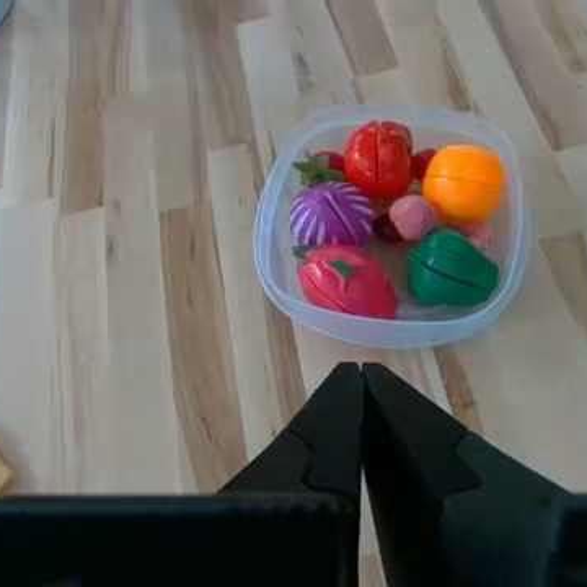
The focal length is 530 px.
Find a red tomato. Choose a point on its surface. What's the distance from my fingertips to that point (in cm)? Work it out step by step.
Where the fingertips would meet: at (369, 390), depth ≈ 11.0 cm
Red tomato: at (377, 157), depth ≈ 35.6 cm
Ahead = object depth - fingertip depth = 35.6 - 11.0 = 24.6 cm
Right of the fingertips ≈ 2.8 cm
Down from the fingertips ≈ -11.4 cm
Distance = √(ahead² + right² + down²) = √(24.6² + 2.8² + (-11.4)²) = 27.3 cm
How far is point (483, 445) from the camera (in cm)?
7.0
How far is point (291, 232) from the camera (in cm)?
39.6
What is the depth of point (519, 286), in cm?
35.8
